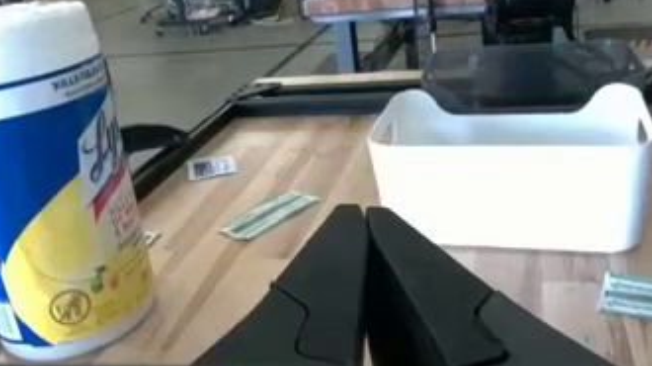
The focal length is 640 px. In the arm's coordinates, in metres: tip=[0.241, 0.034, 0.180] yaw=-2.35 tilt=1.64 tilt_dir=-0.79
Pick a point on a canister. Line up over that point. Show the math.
Canister: at (38, 179)
Spot straight below the gripper: below the picture
Error right in the picture ≈ -0.173 m
Error up in the picture ≈ 0.235 m
Picture right, in the arm's axes = (cos(yaw), sin(yaw)) = (cos(-2.35), sin(-2.35)) = (-0.703, -0.711)
Picture up, in the arm's axes = (-sin(yaw), cos(yaw)) = (0.711, -0.703)
Move = error right × picture right + error up × picture up = -0.173 × (-0.703, -0.711) + 0.235 × (0.711, -0.703) = (0.289, -0.042) m
Target = tip + move = (0.241, 0.034) + (0.289, -0.042) = (0.530, -0.008) m
Length of the move = √(0.289² + (-0.042)²) = 0.292 m
Lined up before the move (within 0.02 m)? 0.292 ≥ 0.02, so no
